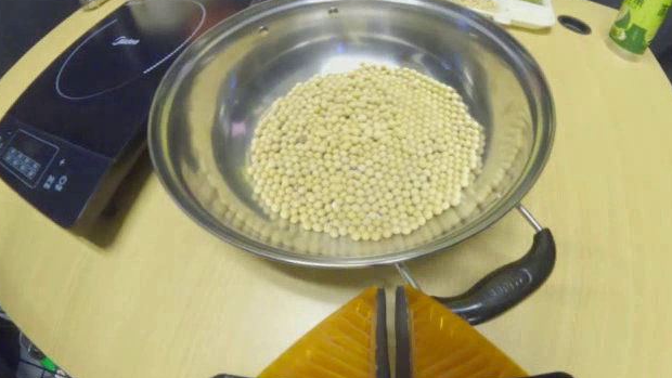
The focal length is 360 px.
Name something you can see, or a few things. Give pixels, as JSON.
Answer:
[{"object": "pot", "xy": [351, 120]}]

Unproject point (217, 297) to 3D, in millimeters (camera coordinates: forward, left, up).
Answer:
(218, 82, -84)

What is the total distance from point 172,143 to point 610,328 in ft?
1.110

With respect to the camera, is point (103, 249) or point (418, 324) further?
point (103, 249)

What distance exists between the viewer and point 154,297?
0.217 metres

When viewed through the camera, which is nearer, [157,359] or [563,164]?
[157,359]

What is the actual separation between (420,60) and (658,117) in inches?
11.95

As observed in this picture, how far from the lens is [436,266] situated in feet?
0.714

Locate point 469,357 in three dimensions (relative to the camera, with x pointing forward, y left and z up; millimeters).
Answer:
(89, -38, -60)

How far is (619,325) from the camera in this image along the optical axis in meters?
0.170

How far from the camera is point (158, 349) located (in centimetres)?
19.6

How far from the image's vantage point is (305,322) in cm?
20.6

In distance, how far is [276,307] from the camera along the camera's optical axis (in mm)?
213

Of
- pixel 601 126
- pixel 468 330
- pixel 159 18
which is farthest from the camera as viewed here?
pixel 159 18

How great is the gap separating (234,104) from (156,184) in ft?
0.334

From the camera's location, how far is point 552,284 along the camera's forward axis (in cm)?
19.9

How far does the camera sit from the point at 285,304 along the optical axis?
0.214 meters

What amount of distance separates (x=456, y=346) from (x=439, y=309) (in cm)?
2.6
